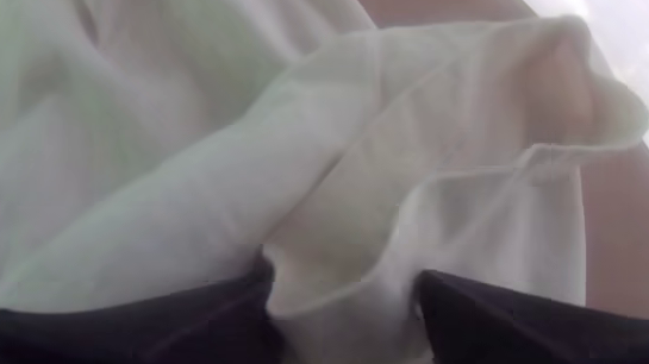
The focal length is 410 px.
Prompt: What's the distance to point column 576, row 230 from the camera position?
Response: 12.6 cm

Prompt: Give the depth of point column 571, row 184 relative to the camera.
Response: 12.9 cm

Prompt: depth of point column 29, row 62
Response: 14.1 cm

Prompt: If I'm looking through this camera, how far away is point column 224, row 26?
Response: 14.9 cm

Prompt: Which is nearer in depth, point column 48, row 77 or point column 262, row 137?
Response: Point column 262, row 137

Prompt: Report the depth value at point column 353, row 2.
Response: 16.2 cm

